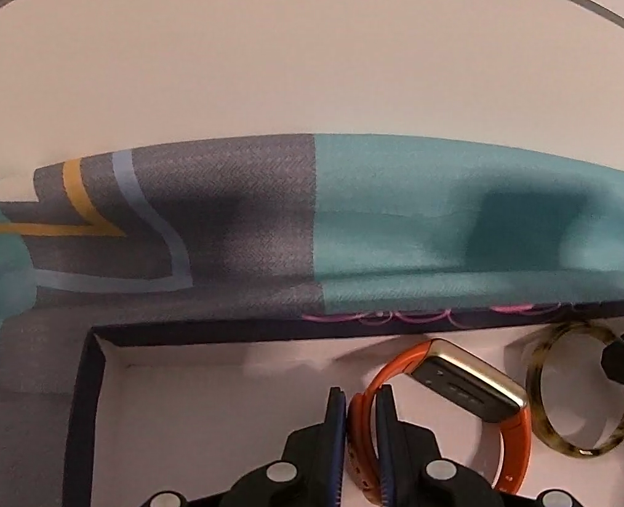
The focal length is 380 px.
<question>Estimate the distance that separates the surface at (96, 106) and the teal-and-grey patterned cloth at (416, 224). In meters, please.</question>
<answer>0.169 m</answer>
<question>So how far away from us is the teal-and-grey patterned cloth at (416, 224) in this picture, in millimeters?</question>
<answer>188 mm</answer>
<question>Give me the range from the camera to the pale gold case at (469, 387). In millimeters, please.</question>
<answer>118 mm</answer>
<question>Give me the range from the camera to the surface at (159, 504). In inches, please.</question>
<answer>2.4 in</answer>
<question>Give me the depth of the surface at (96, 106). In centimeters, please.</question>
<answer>14.6 cm</answer>
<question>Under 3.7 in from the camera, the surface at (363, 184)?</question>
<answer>no</answer>
